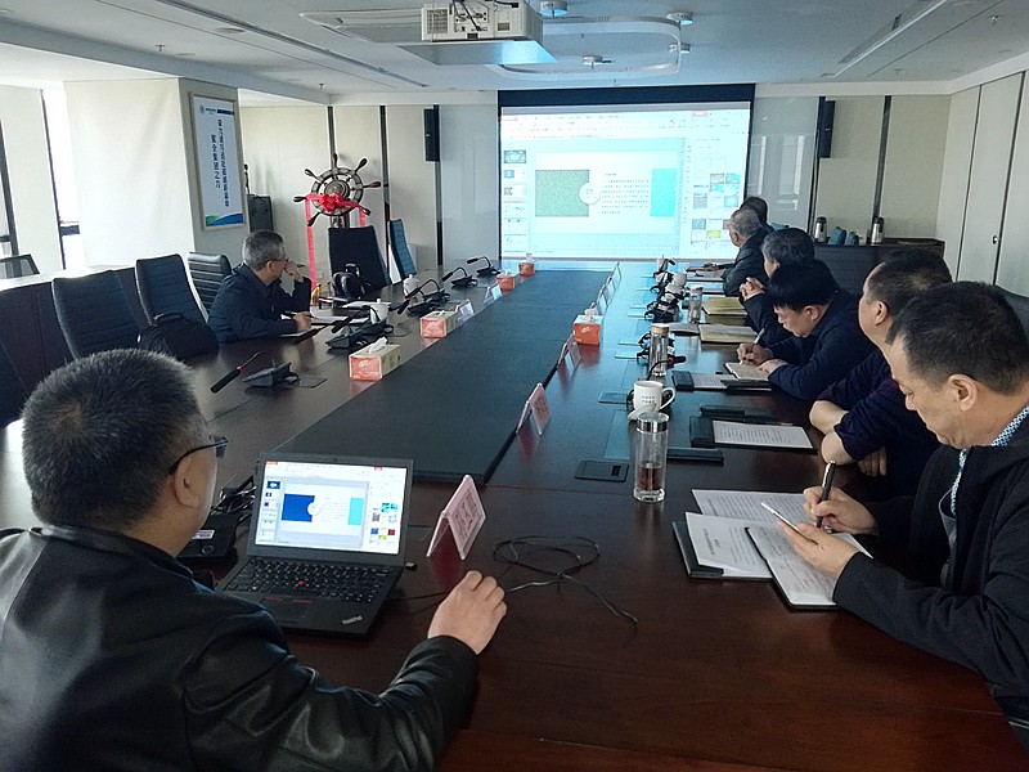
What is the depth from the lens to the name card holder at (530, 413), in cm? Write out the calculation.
Edges: (536, 384), (520, 432)
True size across the view ≈ 15.2 cm
Apparent size = √((536 - 520)² + (432 - 384)²) = 51 px
Focal length ≈ 800 px
Depth = focal length × true size / apparent size = 800 × 15.2 / 51 = 238.4 cm
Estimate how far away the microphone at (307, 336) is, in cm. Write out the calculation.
Edges: (290, 341), (325, 327)
True size across the view ≈ 15.3 cm
Apparent size = √((325 - 290)² + (341 - 327)²) = 38 px
Depth = focal length × true size / apparent size = 800 × 15.3 / 38 = 322.1 cm
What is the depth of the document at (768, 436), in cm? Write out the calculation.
Edges: (713, 432), (809, 438)
True size across the view ≈ 26.7 cm
Apparent size = √((809 - 713)² + (438 - 432)²) = 96 px
Depth = focal length × true size / apparent size = 800 × 26.7 / 96 = 222.5 cm
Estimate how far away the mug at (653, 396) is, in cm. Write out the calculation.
Edges: (631, 398), (675, 398)
True size across the view ≈ 13.3 cm
Apparent size = 675 - 631 = 44 px
Depth = focal length × true size / apparent size = 800 × 13.3 / 44 = 241.8 cm
